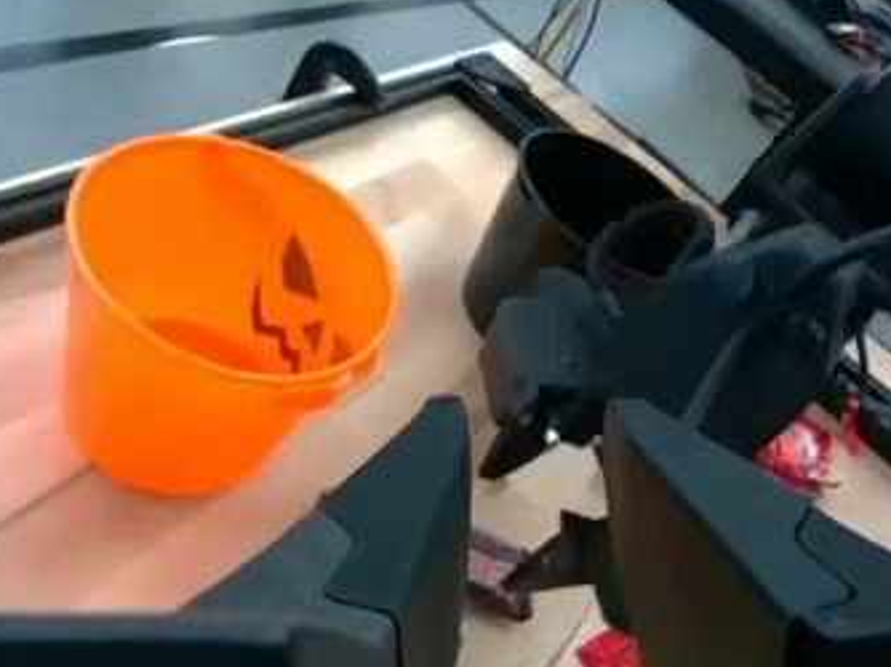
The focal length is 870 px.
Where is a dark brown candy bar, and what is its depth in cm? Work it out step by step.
Pixel: (497, 604)
Opposite edges: (500, 540), (500, 614)
Span in the image = 614 − 540 = 74 px
Real span ≈ 3.8 cm
Distance = focal length × real span / span in the image = 870 × 3.8 / 74 = 44.7 cm
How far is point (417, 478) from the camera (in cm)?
8.1
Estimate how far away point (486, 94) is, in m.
0.812
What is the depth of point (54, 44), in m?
2.025
